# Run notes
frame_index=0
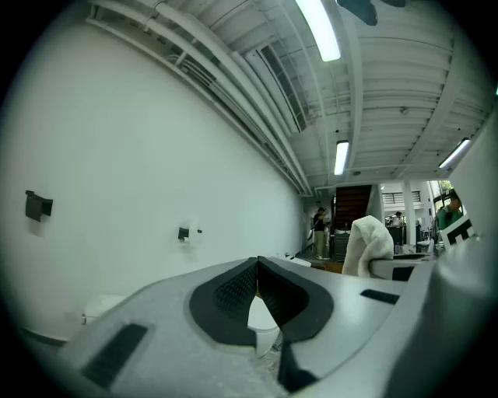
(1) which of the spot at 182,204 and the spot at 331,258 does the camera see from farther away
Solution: Looking at the spot at 182,204 and the spot at 331,258, the one further back is the spot at 331,258.
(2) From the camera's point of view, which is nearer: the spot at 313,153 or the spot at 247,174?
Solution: Checking the spot at 313,153 against the spot at 247,174, the one with less depth is the spot at 247,174.
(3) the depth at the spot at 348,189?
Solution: From where the picture was taken, the spot at 348,189 is about 3.44 m away.
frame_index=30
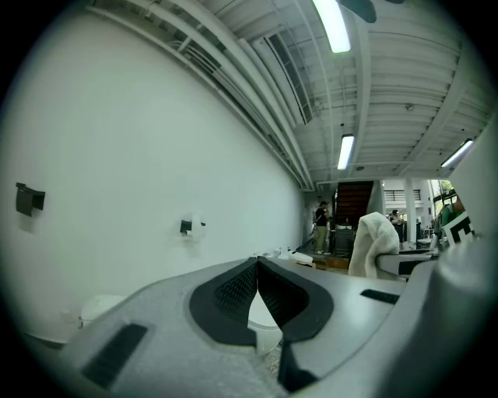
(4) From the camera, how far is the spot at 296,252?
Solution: The spot at 296,252 has a depth from the camera of 2.69 m.
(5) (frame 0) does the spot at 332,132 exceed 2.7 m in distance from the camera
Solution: no
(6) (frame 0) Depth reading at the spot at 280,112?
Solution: Looking through the camera, the spot at 280,112 is about 1.34 m away.
